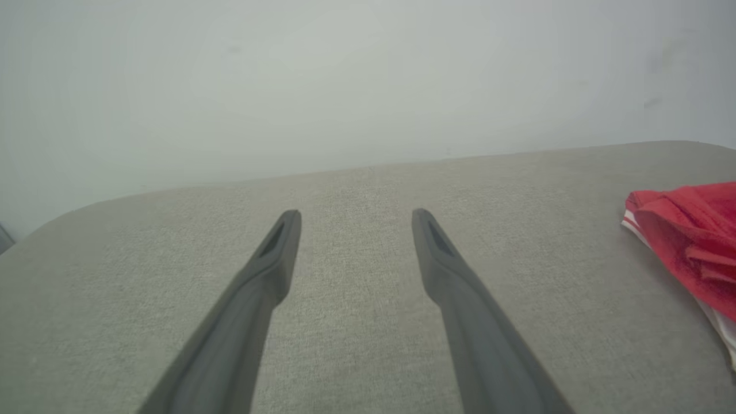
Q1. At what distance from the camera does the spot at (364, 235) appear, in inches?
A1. 10.6 in

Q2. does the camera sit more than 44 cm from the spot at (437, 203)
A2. No

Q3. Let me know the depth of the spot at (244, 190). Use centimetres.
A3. 37.7 cm

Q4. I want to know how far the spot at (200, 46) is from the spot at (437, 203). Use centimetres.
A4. 45.3 cm

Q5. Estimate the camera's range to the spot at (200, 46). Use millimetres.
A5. 446 mm

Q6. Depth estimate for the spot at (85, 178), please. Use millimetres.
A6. 535 mm

